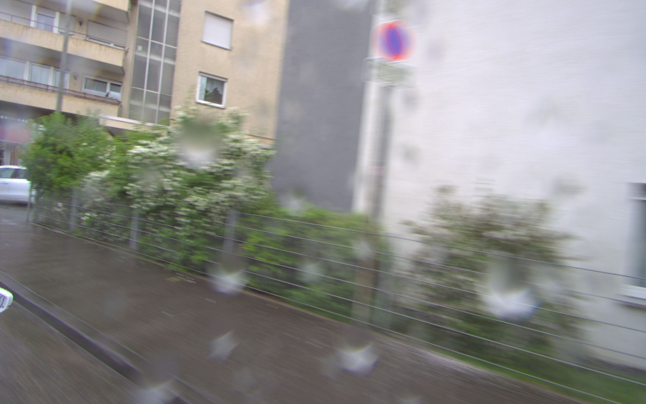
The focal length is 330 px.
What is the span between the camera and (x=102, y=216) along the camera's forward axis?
7.16 meters

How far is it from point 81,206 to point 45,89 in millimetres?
12594

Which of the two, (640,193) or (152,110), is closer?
(640,193)

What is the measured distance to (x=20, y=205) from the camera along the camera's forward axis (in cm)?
1309

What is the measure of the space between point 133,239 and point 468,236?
5.82 m

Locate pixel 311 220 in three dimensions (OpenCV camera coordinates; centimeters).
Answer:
(-19, 13, 471)

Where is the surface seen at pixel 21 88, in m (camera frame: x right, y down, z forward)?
(-14.25, -5.54, 15.61)

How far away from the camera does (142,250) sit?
667cm

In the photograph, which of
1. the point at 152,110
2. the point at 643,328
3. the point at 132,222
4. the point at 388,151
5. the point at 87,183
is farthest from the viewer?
the point at 152,110

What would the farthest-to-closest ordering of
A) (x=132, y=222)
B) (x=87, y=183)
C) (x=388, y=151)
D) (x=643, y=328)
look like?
(x=87, y=183) > (x=132, y=222) > (x=388, y=151) > (x=643, y=328)

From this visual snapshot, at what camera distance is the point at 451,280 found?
3.73m

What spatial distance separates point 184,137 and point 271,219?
2.27 meters

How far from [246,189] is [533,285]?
12.3ft

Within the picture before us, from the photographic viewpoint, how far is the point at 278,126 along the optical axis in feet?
23.5

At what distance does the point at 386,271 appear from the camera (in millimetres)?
4397

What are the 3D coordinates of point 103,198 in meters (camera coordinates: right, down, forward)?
(-4.82, -0.26, 7.26)

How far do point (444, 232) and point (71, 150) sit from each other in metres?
8.36

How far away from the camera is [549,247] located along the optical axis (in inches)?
136

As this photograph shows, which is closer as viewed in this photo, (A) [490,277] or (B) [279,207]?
(A) [490,277]

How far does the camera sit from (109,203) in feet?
23.4

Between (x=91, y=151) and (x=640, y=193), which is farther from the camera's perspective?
(x=91, y=151)

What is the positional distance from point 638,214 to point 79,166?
35.9ft

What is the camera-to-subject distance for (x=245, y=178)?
16.7 feet
